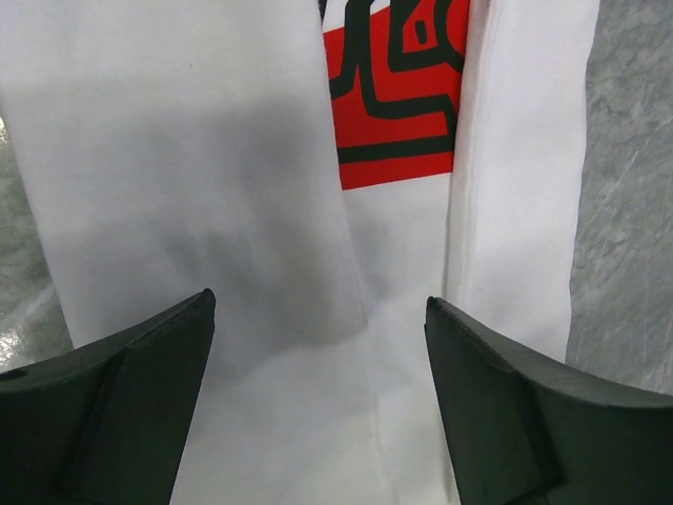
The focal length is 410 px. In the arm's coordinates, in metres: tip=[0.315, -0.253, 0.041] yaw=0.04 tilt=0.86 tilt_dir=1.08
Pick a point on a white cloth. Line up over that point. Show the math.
White cloth: at (169, 123)
Where the gripper would land: (287, 287)
Gap right in the picture: about -0.045 m
Gap up in the picture: about 0.063 m
Picture right, in the arm's axes = (cos(yaw), sin(yaw)) = (cos(0.04), sin(0.04)) = (0.999, 0.040)
Picture up, in the arm's axes = (-sin(yaw), cos(yaw)) = (-0.040, 0.999)
Move = gap right * picture right + gap up * picture up = -0.045 * (0.999, 0.040) + 0.063 * (-0.040, 0.999) = (-0.047, 0.061) m
Goal = tip + move = (0.315, -0.253) + (-0.047, 0.061) = (0.268, -0.192) m
Distance to move = sqrt((-0.047)^2 + 0.061^2) = 0.077 m
Already lined up (within 0.02 m)? 0.077 >= 0.02, so no
